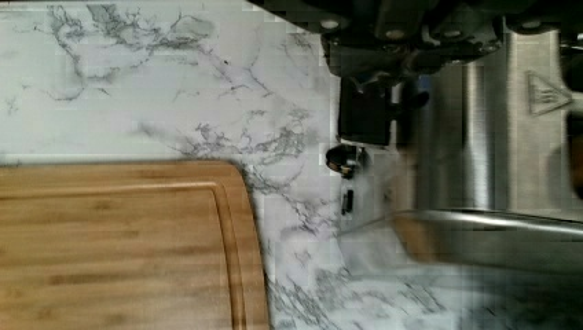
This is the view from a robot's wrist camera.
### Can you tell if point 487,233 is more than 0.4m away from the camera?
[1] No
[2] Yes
[1] No

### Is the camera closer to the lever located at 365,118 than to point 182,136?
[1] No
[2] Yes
[2] Yes

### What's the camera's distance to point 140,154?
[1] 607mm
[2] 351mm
[2] 351mm

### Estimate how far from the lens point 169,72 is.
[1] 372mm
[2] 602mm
[1] 372mm

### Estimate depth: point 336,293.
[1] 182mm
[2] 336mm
[2] 336mm

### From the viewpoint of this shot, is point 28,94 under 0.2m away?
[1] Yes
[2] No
[2] No

